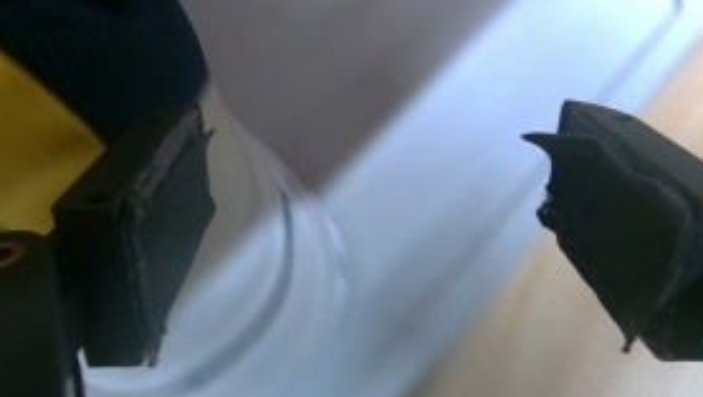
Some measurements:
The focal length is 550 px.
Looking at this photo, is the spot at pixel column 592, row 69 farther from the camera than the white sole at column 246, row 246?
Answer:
yep
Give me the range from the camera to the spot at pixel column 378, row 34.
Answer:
0.199 meters.
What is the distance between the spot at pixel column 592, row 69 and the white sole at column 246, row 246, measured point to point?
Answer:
approx 0.131 meters
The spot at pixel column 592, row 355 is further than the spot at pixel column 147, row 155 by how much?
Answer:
About 0.065 meters further away.
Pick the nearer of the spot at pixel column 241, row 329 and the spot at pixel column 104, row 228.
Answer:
The closer one is the spot at pixel column 104, row 228.
